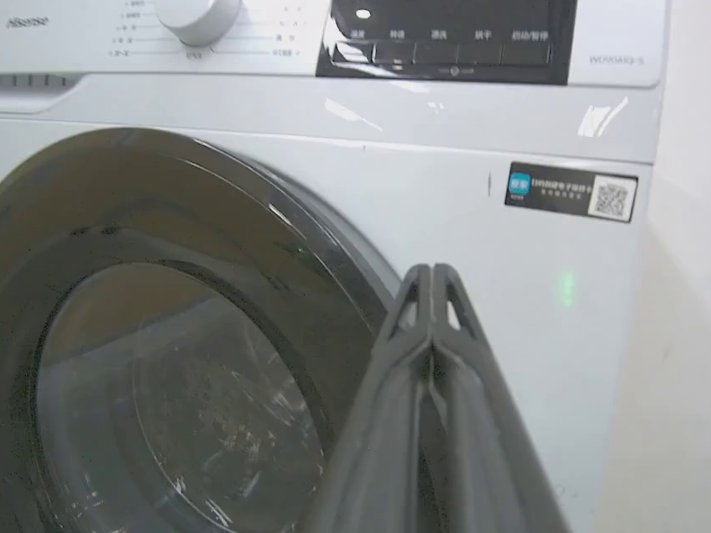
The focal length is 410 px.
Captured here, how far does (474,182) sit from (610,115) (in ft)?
0.265

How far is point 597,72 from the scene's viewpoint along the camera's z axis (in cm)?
20.1

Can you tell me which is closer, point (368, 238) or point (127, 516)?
point (368, 238)

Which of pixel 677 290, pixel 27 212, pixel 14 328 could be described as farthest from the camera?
pixel 677 290

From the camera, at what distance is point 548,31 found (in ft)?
0.698

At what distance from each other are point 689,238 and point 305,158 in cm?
63.6

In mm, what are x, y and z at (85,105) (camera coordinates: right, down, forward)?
(-212, -128, 353)

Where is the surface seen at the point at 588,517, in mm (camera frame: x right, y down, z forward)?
(131, 143, 215)

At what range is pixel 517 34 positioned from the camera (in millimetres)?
220

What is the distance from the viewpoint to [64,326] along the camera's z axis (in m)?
0.390

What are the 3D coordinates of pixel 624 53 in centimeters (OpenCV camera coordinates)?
(14.3, -11.5, 19.5)

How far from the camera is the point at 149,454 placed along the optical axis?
427mm

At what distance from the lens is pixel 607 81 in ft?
0.651

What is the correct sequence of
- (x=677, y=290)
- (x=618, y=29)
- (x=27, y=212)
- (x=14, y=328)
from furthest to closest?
(x=677, y=290), (x=14, y=328), (x=27, y=212), (x=618, y=29)

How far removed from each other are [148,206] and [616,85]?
285 millimetres

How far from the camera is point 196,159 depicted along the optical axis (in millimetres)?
256

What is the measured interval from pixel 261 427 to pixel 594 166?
0.328 meters

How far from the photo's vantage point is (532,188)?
0.214 m

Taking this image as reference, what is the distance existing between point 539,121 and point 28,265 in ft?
1.277

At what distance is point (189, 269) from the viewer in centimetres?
28.2

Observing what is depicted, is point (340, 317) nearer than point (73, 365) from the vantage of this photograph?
Yes

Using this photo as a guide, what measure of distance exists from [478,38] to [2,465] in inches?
20.62

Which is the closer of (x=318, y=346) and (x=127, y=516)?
(x=318, y=346)
